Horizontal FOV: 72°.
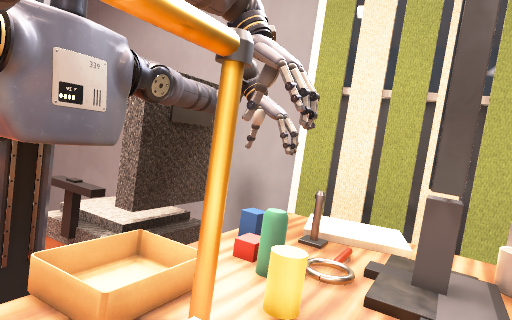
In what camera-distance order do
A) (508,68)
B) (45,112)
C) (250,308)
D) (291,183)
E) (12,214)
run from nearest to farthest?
(250,308) < (45,112) < (12,214) < (508,68) < (291,183)

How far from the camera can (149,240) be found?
639mm

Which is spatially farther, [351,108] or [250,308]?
[351,108]

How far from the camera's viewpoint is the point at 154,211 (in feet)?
4.970

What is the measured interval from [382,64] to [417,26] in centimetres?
18.3

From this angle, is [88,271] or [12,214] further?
[12,214]

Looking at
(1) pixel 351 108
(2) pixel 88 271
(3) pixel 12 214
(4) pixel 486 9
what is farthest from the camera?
(1) pixel 351 108

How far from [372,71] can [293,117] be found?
1.381 ft

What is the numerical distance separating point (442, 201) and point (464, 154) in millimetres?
250

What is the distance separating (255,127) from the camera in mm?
903

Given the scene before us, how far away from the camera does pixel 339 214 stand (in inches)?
59.26

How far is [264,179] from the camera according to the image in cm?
176.9

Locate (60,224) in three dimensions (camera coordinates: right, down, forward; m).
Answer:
(-0.754, 0.249, 1.353)

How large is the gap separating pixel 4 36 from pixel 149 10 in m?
0.527

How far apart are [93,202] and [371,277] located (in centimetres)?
123.9

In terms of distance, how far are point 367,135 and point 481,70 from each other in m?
1.061

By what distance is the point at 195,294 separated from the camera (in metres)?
0.350

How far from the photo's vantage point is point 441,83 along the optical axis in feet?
4.325

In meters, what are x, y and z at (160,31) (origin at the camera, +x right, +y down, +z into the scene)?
(-0.575, -0.774, 2.113)

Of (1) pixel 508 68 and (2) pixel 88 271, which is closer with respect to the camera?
(2) pixel 88 271

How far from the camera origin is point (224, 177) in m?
0.342

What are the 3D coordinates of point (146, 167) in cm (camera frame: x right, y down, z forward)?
(-37.4, 2.6, 119.8)

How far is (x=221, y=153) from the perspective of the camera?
1.107ft
